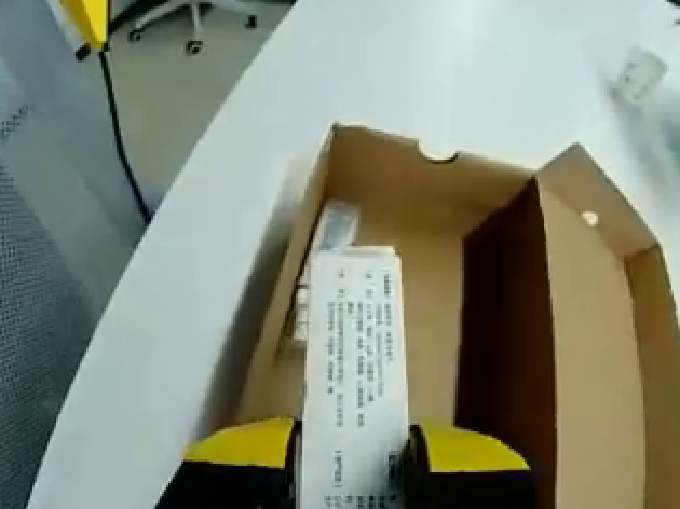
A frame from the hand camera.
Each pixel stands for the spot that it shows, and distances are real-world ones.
Give an estimate of the distance between the spot at (633, 74) and the spot at (393, 449). 0.694 m
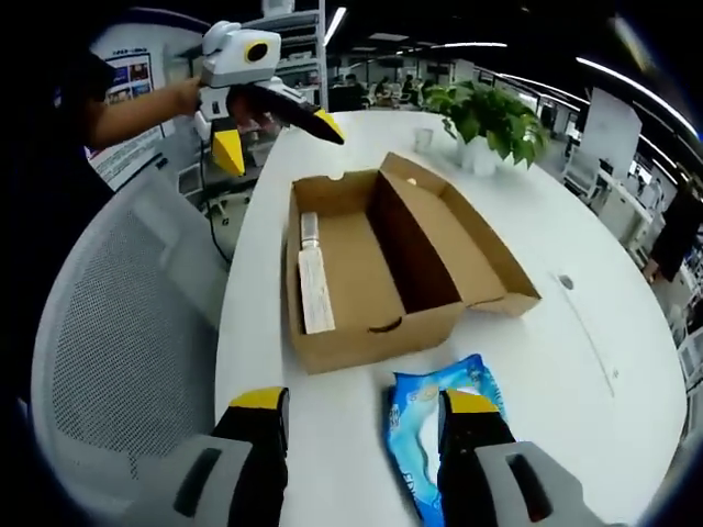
Give an estimate of the distance between the spot at (433, 318) and the spot at (276, 305). 0.208 m
